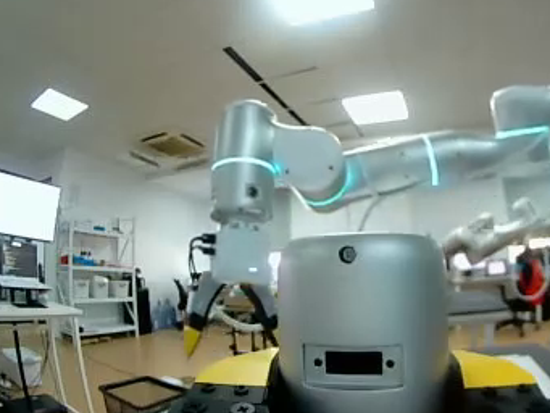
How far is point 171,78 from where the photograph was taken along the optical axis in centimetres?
289.7

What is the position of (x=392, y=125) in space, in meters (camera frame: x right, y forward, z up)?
(1.330, 3.705, 0.954)

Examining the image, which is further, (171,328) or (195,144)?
(171,328)

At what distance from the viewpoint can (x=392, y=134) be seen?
155.82 inches

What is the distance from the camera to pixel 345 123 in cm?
377.6

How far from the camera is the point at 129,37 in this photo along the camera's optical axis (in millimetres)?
2292

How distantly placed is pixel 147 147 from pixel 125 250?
161.3cm

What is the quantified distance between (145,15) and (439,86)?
2.635 metres

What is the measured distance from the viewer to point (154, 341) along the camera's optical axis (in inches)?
166.65

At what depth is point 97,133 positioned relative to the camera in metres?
3.956

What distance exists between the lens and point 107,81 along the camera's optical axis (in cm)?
284.9

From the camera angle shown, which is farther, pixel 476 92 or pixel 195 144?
pixel 195 144

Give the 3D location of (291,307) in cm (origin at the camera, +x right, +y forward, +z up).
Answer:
(0.4, 8.9, -2.7)

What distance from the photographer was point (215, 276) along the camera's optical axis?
0.470 meters

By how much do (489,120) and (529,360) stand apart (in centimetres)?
363.3

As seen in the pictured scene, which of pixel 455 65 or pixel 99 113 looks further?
pixel 99 113

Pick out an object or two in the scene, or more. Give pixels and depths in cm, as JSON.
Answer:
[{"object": "probe", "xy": [363, 405], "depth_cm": 7.3}]

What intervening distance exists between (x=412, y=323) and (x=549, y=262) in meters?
5.104
